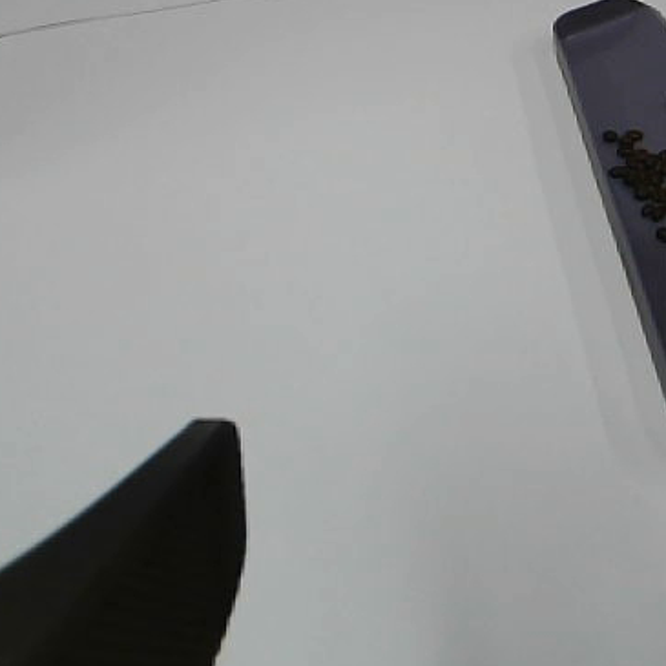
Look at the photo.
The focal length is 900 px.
how much left or right till im lined up with the coffee bean @ x=652, y=172
I need it in cm.
Maybe 11.0 cm right.
Forward distance along the tool axis, fingertips to the coffee bean @ x=652, y=172? I need it in cm.
Estimated 38.3 cm.
